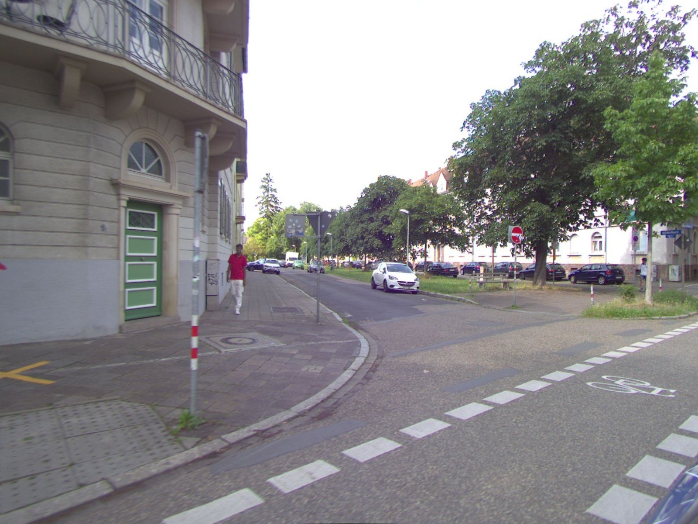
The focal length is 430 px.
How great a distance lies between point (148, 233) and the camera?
9.01 metres

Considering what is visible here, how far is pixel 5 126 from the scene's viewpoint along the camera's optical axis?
273 inches

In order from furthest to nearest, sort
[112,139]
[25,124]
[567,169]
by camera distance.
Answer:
1. [567,169]
2. [112,139]
3. [25,124]

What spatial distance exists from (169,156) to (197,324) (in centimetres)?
350

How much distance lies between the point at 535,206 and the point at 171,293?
1913 cm

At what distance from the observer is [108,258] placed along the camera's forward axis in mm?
7841

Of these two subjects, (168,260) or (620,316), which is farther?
(620,316)

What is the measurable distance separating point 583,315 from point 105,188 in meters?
12.5

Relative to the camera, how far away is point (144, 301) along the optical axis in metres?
8.95

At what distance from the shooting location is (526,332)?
9.35m

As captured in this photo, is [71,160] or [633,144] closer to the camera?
[71,160]

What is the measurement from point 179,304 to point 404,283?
12940 millimetres

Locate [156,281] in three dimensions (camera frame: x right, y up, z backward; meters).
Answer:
(-4.08, -0.40, -9.22)

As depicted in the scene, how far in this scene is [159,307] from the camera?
928cm

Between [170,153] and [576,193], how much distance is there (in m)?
18.9

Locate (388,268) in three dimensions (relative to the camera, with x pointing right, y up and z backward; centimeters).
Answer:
(197, -33, -2172)

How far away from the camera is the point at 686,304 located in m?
14.0

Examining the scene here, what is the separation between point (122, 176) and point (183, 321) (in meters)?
3.11

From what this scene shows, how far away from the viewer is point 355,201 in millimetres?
49076

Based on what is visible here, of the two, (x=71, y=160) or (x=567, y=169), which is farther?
(x=567, y=169)

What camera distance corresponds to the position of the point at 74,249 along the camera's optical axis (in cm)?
738

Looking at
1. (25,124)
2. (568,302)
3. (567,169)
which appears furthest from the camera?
(567,169)

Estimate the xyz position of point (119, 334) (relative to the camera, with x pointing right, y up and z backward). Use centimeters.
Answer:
(-408, -124, -775)
